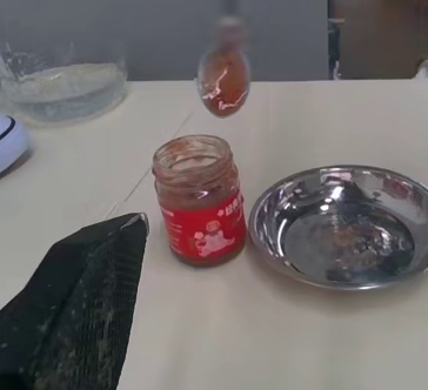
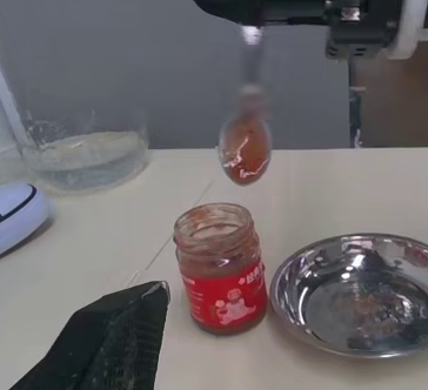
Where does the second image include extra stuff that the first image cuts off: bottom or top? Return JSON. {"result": "top"}
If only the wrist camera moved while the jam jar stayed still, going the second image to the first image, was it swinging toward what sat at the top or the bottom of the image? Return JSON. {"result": "the bottom"}
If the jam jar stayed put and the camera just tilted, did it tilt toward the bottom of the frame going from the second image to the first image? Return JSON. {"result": "yes"}
